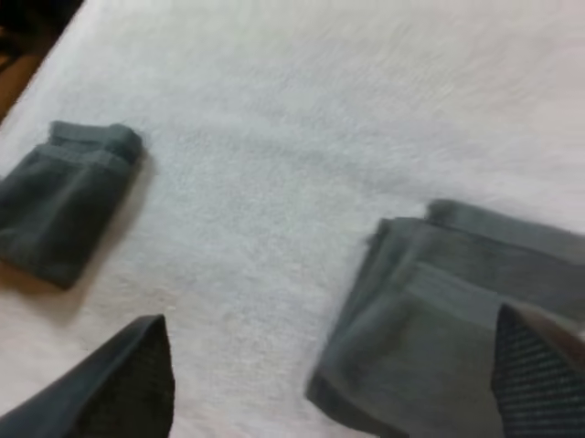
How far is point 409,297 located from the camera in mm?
386

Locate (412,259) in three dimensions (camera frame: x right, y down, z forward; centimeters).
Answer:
(8.1, 2.3, 39.6)

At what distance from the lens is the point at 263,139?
50.0 centimetres

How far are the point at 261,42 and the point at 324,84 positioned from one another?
98 millimetres

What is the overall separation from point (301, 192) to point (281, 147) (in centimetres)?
5.2

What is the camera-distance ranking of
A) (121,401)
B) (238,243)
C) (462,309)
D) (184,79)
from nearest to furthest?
(121,401) < (462,309) < (238,243) < (184,79)

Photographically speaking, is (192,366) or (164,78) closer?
(192,366)

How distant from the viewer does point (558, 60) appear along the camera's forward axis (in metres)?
0.41

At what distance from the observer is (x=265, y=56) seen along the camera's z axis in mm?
540

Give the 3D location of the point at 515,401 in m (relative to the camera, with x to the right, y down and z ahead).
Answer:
(0.040, 0.032, 0.103)

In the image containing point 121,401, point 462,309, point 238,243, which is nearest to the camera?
point 121,401

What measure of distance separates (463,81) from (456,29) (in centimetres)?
5.2

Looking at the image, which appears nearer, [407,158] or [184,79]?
[407,158]

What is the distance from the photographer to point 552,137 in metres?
0.39

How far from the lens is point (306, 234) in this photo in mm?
441

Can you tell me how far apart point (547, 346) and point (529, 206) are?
12.17 inches

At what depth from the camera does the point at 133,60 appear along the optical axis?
0.62 meters

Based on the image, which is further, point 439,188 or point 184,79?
point 184,79

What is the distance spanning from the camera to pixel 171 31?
61.7 centimetres

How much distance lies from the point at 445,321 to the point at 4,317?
0.41 metres

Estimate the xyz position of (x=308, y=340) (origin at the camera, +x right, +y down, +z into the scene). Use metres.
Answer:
(0.007, 0.082, 0.404)

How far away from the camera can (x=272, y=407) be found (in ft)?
1.30

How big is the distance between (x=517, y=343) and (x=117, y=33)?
0.66 meters
